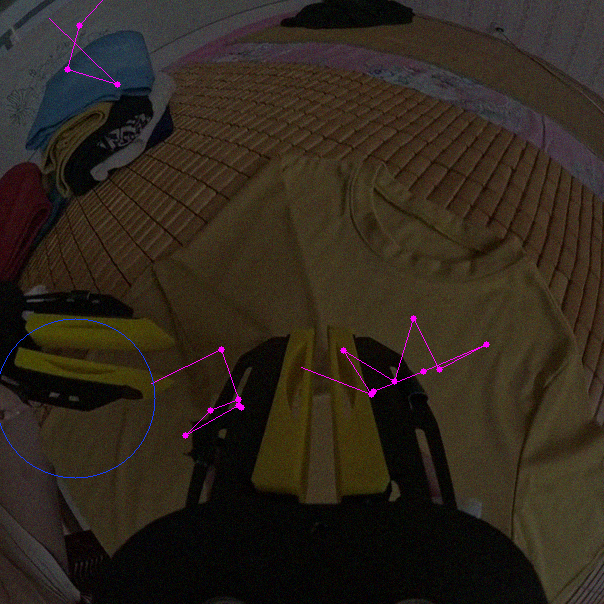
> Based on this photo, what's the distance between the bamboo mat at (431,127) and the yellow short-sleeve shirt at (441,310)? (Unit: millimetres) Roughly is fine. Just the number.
310
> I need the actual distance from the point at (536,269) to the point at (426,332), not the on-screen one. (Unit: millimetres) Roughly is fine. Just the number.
152
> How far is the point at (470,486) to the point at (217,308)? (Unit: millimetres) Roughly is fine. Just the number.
291
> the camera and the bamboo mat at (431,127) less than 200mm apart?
No
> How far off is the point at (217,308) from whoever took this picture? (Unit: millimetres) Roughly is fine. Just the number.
256
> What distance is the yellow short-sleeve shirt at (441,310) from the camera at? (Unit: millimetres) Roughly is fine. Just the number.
217
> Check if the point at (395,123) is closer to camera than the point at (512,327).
No
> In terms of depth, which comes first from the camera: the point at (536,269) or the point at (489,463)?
point at (489,463)
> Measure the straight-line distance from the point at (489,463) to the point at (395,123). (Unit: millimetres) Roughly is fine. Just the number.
448
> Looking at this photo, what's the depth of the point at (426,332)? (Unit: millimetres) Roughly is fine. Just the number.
213
